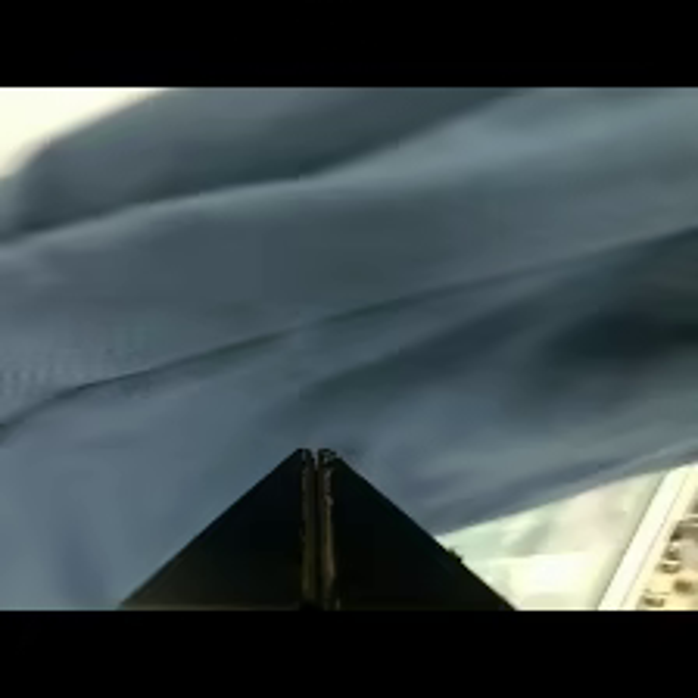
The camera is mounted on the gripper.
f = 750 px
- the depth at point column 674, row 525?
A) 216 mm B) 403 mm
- B
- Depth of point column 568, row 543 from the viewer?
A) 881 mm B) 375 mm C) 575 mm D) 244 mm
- B
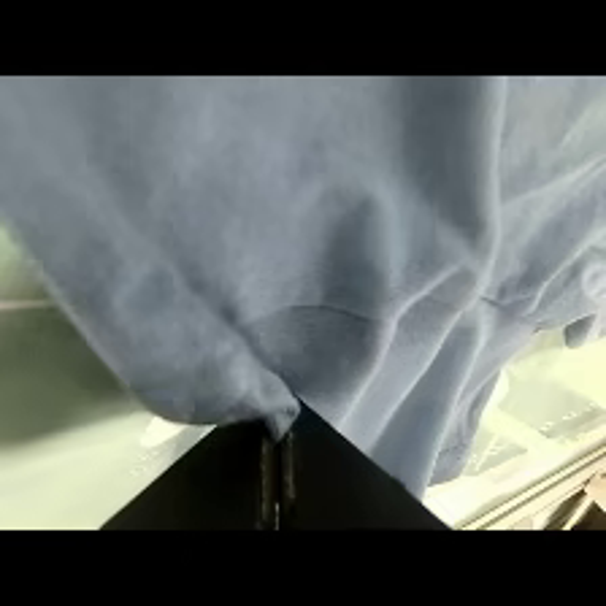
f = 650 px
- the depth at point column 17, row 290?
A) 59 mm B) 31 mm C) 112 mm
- C
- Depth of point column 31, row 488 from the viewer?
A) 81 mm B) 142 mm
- B
